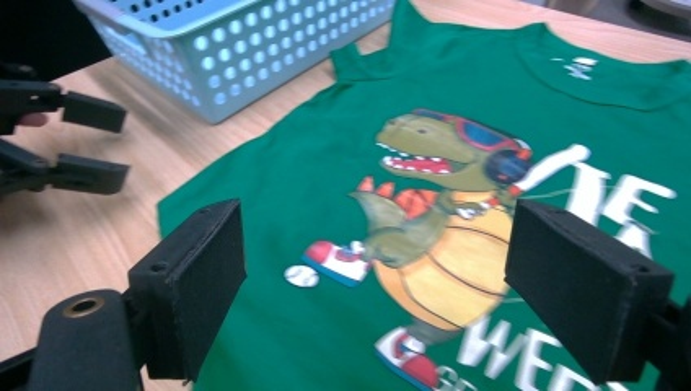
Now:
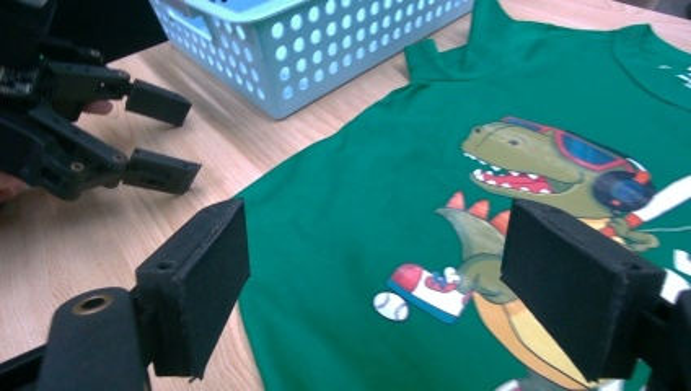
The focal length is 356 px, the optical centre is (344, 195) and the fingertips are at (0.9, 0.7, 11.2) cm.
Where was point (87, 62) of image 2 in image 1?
[17, 78]
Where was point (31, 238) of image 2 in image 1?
out of view
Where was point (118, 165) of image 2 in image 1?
[39, 169]
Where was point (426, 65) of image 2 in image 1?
[349, 67]
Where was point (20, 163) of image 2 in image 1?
out of view
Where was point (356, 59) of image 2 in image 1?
[285, 65]
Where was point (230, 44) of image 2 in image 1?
[163, 57]
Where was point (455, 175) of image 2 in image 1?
[367, 162]
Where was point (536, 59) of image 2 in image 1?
[449, 57]
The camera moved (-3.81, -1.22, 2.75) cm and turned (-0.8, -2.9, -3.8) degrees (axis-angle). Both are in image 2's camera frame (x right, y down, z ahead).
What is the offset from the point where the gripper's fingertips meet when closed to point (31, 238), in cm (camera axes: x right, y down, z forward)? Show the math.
Same point in image 1: out of view, so can't triangulate
Depth ≈ 21.6 cm
Right of the camera ≈ -19.2 cm
Down from the camera ≈ 2.7 cm
From the fingertips = (right, down, depth) - fingertips = (-19.2, 2.7, 21.6) - (0.9, 0.7, 11.2) = (-20.1, 2.0, 10.4) cm
If I closed now, would that point be between the fingertips? no
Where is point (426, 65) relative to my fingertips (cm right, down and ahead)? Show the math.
Same point in image 1: (349, 67)
Lens distortion: small
Corrected for the turn = (349, 67) rotated by (0.8, 2.9, 3.8) degrees = (376, 62)
Parallax in x = 376 - 426 = -50 px
Pixels from centre = 376 - 344 = 32 px
Depth = (focal length * move right - pixels from centre * move ahead) / parallax = (356 * (-3.81) - 32 * 2.75) / (-50) = (-1356.36 - 88) / (-50) = -1444.36 / (-50) = 28.9 cm
Right of the camera = (x - centre x) * depth / focal length = (426 - 344) * 28.9 / 356 = 6.7 cm
Down from the camera = (y - centre y) * depth / focal length = (65 - 195) * 28.9 / 356 = -10.6 cm
From the fingertips = (right, down, depth) - fingertips = (6.7, -10.6, 28.9) - (0.9, 0.7, 11.2) = (5.8, -11.3, 17.7) cm
If I closed now, would that point be between the fingertips? no
